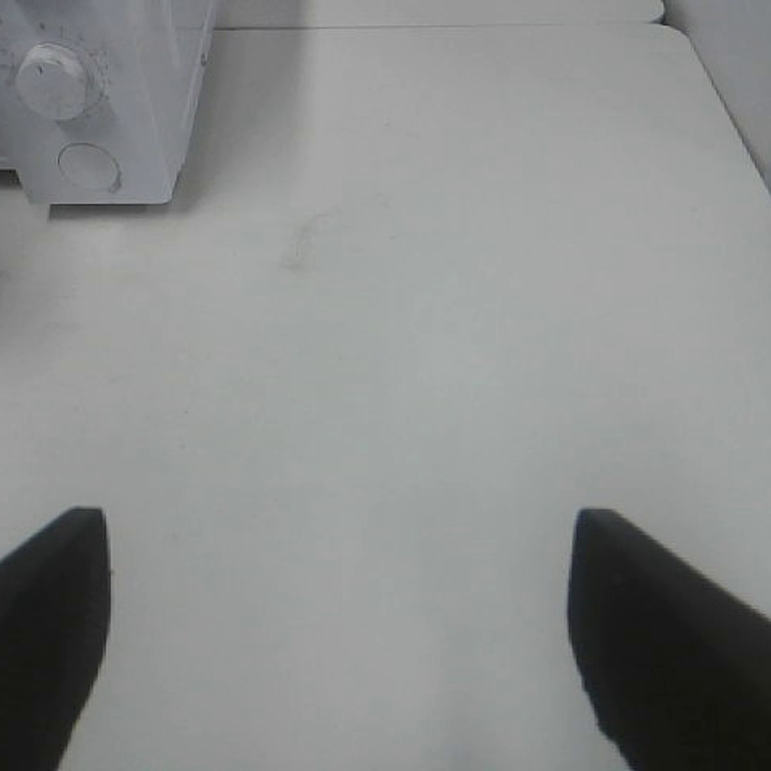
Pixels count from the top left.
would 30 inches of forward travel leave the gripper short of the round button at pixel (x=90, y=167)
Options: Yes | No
No
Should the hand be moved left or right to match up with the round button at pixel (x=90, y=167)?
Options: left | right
left
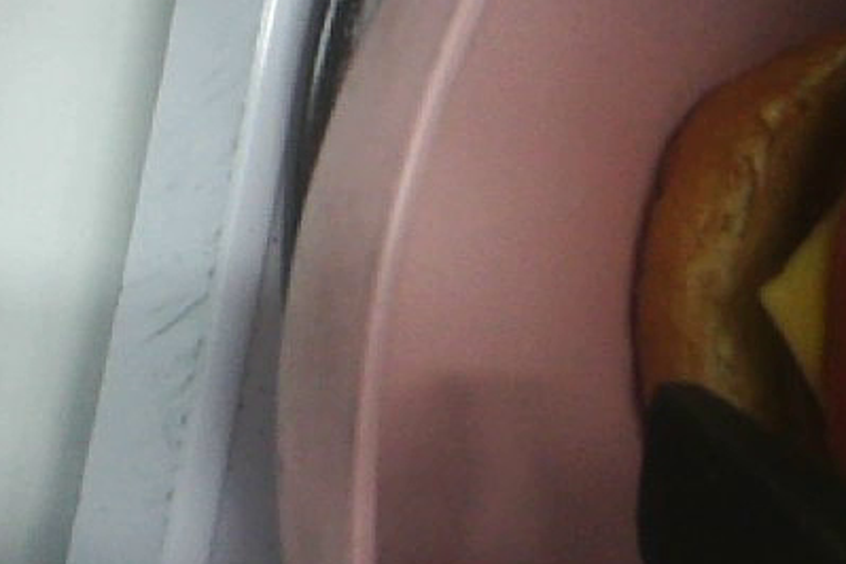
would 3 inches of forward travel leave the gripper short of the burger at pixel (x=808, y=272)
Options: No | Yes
No
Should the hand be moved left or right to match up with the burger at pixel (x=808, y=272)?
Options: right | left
right
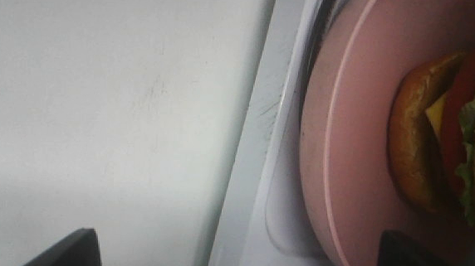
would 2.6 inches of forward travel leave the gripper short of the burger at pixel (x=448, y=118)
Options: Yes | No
Yes
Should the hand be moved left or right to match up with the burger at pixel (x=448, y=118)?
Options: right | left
right
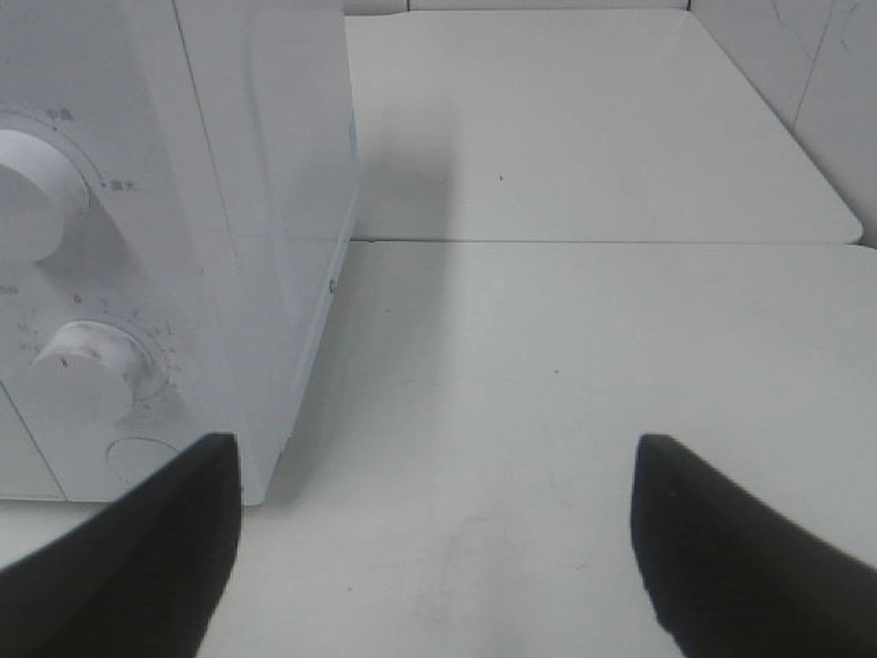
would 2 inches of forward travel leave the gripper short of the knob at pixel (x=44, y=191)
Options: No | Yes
Yes
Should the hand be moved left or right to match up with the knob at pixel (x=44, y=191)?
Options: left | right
left
